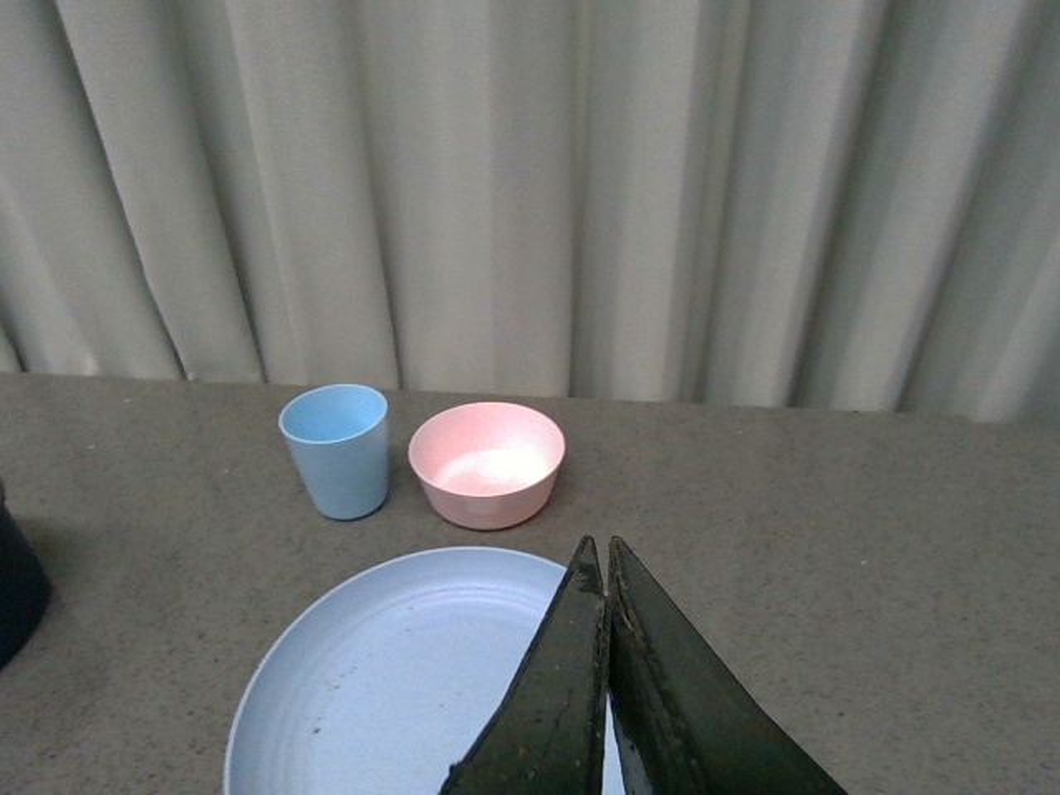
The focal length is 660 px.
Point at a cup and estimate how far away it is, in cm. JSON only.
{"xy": [333, 426], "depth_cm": 51.4}
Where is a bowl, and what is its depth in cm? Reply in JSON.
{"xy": [484, 459], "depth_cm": 55.5}
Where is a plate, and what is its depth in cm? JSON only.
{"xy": [381, 686], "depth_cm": 37.3}
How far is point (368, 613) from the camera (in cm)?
40.8
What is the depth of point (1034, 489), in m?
0.528
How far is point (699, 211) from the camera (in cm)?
56.7
